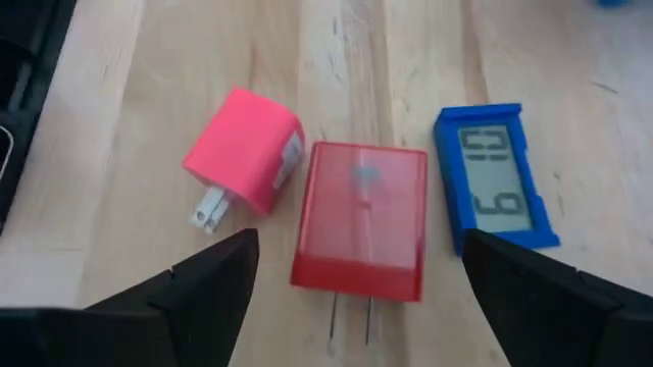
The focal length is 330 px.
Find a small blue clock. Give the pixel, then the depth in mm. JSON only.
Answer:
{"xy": [493, 173], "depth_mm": 133}

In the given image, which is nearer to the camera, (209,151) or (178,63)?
(209,151)

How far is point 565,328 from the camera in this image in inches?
2.57

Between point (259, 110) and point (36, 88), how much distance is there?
0.145m

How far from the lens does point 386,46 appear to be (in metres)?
0.174

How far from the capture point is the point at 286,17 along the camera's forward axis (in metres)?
0.185

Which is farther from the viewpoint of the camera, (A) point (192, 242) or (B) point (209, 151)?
(A) point (192, 242)

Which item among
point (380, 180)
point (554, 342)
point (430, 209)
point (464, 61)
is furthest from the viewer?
point (464, 61)

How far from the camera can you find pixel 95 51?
18.5 centimetres

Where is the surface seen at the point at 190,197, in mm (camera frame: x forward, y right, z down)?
(153, -64, 6)

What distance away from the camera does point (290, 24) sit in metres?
0.183

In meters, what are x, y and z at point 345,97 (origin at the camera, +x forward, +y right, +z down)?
(0.165, 0.009, -0.044)

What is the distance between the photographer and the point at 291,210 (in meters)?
0.148

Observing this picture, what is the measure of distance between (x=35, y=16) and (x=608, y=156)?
31.7cm

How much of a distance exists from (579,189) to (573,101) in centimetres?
4.5

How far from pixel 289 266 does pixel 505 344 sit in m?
0.084

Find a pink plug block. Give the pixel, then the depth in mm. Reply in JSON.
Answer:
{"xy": [245, 148], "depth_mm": 122}

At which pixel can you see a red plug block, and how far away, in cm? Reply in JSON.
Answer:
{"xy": [362, 219], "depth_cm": 11.5}

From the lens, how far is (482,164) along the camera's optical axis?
0.134 m

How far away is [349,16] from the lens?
182 mm
